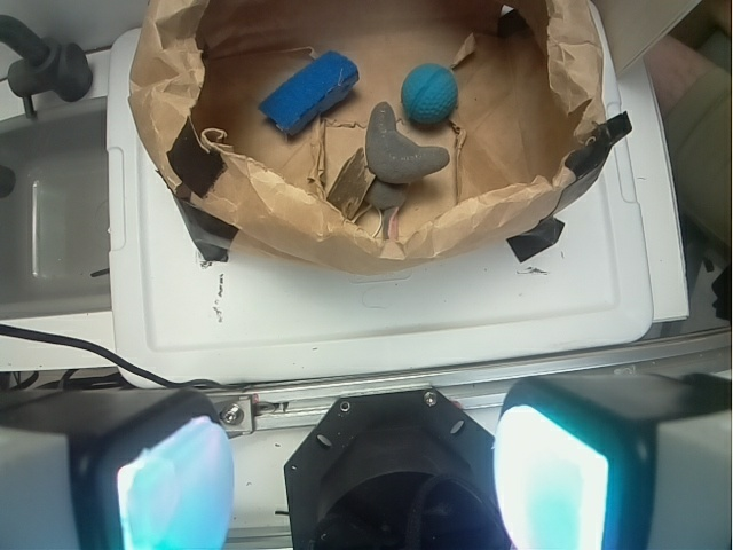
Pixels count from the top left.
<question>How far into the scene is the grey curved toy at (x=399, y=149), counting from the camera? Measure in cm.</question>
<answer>About 24.6 cm.</answer>
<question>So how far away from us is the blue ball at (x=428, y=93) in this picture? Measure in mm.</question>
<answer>About 253 mm.</answer>
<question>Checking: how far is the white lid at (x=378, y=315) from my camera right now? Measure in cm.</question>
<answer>About 27.9 cm.</answer>
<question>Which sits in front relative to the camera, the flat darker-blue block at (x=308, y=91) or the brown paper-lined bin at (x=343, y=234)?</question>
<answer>The brown paper-lined bin.</answer>
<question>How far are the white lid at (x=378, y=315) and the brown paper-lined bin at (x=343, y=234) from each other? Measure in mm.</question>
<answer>About 130 mm.</answer>
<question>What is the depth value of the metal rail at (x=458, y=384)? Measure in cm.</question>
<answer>About 27.4 cm.</answer>
